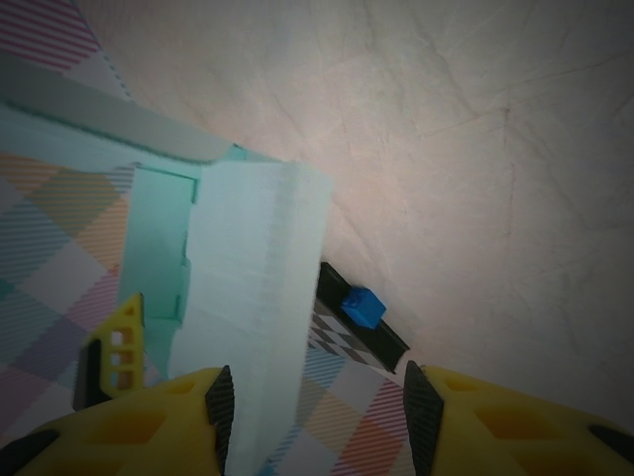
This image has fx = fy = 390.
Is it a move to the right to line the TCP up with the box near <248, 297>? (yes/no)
No
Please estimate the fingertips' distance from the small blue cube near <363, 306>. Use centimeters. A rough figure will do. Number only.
38
